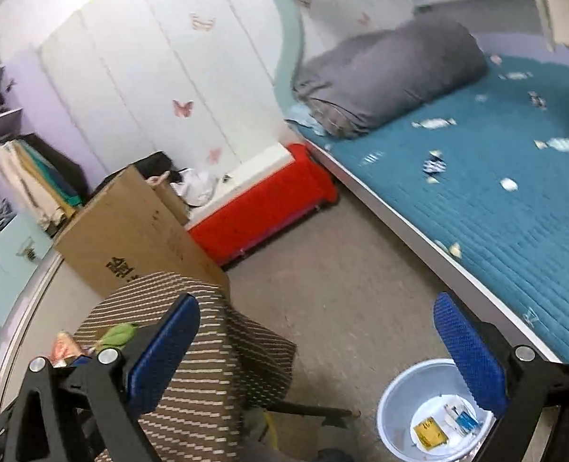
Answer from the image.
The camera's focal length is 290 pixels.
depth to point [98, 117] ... 139 cm
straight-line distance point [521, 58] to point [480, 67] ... 35 cm
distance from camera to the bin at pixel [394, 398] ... 56 cm
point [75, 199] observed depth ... 119 cm
